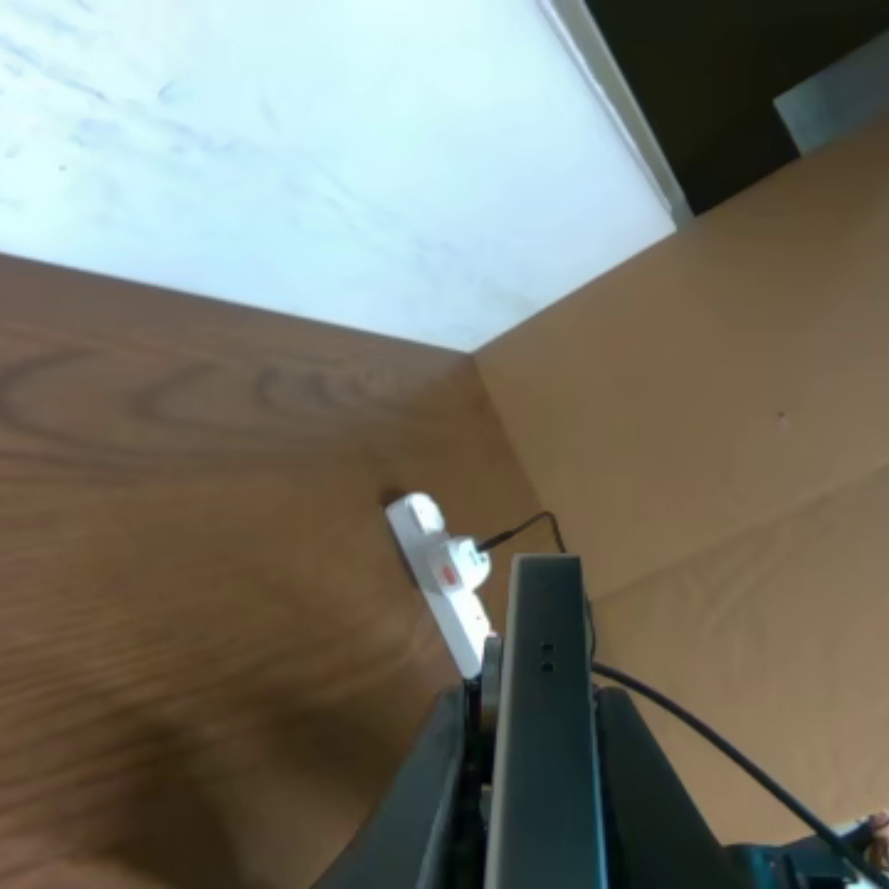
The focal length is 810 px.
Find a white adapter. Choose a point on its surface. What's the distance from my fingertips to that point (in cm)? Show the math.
Where the fingertips would meet: at (551, 729), depth ≈ 9.5 cm
White adapter: at (450, 566), depth ≈ 75.1 cm
Forward = object depth − fingertip depth = 75.1 − 9.5 = 65.6 cm
Right of the fingertips ≈ -10.1 cm
Down from the fingertips ≈ 8.0 cm
Straight-line distance = √(forward² + right² + down²) = √(65.6² + (-10.1)² + 8.0²) = 66.9 cm
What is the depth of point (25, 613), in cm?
40.3
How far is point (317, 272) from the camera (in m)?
0.736
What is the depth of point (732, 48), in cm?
92.1
